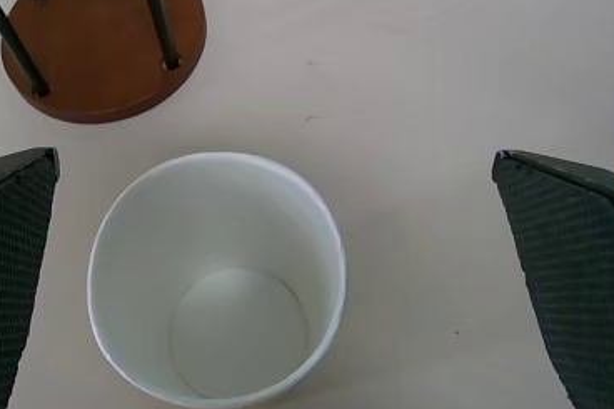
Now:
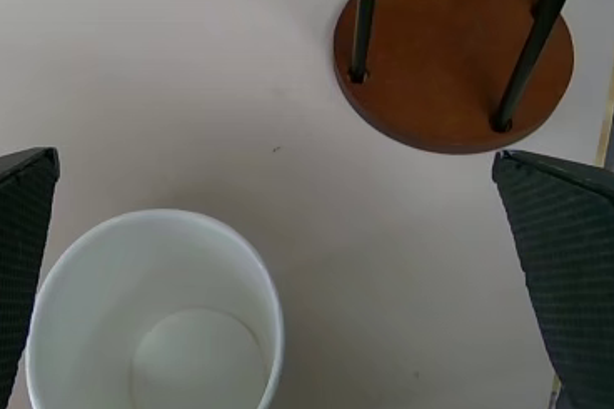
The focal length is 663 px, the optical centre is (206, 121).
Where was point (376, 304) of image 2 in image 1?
[412, 267]
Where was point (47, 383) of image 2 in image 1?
[105, 318]
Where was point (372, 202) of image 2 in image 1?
[406, 169]
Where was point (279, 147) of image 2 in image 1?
[312, 117]
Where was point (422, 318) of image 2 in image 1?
[459, 280]
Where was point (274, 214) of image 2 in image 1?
hidden
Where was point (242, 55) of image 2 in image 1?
[273, 29]
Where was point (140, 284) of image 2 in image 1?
[187, 237]
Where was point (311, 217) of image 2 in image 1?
[345, 184]
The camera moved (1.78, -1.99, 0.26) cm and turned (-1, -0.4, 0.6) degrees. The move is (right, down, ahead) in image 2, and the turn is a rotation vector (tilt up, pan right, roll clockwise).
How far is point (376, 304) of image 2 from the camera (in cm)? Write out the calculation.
Same point in image 1: (412, 267)
Lens distortion: small
Corrected for the turn = (412, 267) rotated by (1, 0.4, -0.6) degrees = (418, 253)
Shift in y = 253 − 304 = -51 px
Pixels from centre = 253 − 121 = 132 px
Depth = (focal length × move down − pixels from centre × move ahead) / shift = (663 × (-1.99) − 132 × 0.26) / (-51) = (-1319.37 − 34.32) / (-51) = -1353.69 / (-51) = 26.5 cm
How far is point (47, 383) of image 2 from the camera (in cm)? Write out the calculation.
Same point in image 1: (105, 318)
Lens distortion: small
Corrected for the turn = (105, 318) rotated by (1, 0.4, -0.6) degrees = (112, 306)
Shift in y = 306 − 383 = -77 px
Pixels from centre = 306 − 121 = 185 px
Depth = (focal length × move down − pixels from centre × move ahead) / shift = (663 × (-1.99) − 185 × 0.26) / (-77) = (-1319.37 − 48.1) / (-77) = -1367.47 / (-77) = 17.8 cm
